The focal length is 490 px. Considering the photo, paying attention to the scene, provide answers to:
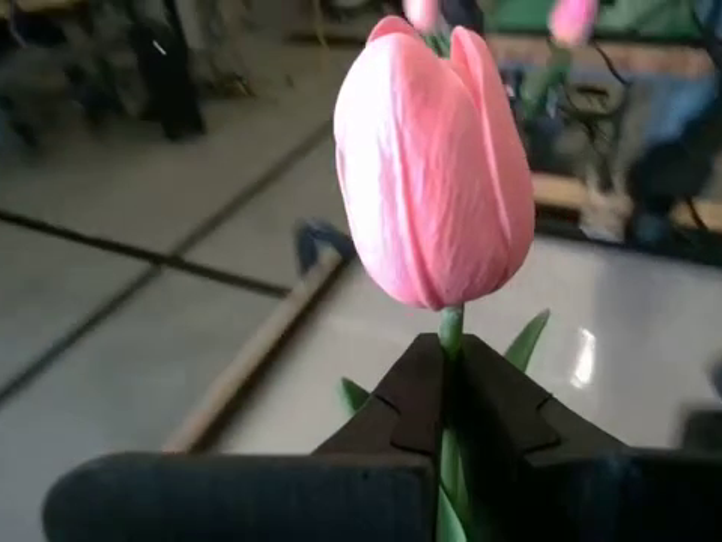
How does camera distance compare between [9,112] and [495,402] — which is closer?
[495,402]

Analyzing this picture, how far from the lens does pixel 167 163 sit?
9.826 ft

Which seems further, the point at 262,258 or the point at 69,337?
the point at 262,258

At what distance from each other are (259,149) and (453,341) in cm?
311.0

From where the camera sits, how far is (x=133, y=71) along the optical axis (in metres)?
3.634

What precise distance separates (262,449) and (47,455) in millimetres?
1367

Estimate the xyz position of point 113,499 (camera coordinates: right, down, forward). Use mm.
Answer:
(-18, 17, 37)

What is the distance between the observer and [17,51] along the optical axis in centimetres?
289.0

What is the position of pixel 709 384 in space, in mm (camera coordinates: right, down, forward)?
(350, 115, 456)

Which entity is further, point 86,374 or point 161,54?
point 161,54

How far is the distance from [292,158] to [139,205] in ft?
2.831

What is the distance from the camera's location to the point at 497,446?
6.5 cm

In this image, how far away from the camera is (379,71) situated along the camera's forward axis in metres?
0.082

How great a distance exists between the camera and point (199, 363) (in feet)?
5.644

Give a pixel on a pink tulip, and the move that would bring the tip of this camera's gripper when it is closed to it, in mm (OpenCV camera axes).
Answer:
(432, 158), offset (-8, -39, -28)

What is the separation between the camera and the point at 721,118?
0.429 m

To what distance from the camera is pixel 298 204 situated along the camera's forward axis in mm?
2512

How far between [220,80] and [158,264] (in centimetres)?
237.5
